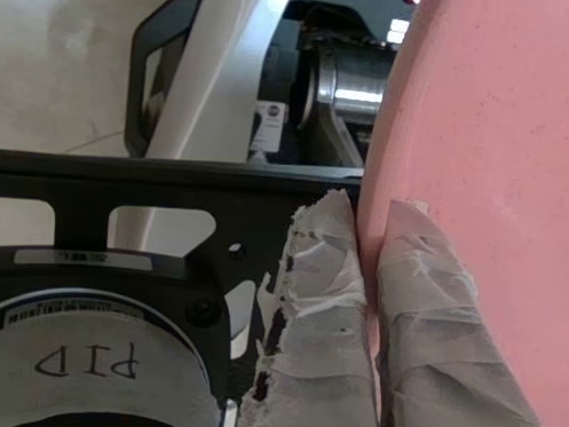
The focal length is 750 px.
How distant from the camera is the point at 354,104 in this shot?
905 mm

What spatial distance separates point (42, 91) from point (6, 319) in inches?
34.69

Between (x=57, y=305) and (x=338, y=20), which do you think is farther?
(x=338, y=20)

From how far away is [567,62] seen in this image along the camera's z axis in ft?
0.515

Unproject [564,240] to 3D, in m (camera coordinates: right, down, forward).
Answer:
(0.068, 0.007, 0.178)

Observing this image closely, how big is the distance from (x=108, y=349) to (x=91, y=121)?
90.6cm

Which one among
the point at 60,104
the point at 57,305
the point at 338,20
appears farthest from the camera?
the point at 60,104

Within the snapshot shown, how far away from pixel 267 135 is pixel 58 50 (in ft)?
1.083

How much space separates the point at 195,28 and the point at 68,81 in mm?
296

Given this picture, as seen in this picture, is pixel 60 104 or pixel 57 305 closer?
pixel 57 305

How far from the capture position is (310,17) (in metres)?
0.848

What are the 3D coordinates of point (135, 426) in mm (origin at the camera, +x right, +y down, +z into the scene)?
(-36, 51, 175)

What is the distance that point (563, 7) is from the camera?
0.494 feet

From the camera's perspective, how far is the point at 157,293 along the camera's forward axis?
0.228 m

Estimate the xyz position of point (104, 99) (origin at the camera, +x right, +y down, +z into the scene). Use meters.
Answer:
(-0.249, -0.157, 1.053)

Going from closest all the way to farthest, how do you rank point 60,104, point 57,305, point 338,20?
point 57,305, point 338,20, point 60,104

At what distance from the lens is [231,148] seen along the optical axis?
2.839 ft

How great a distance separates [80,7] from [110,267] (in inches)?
33.47

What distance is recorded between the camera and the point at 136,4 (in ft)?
3.321

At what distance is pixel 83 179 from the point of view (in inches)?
8.98

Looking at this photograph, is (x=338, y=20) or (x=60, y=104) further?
(x=60, y=104)

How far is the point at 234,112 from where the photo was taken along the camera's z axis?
0.850 metres
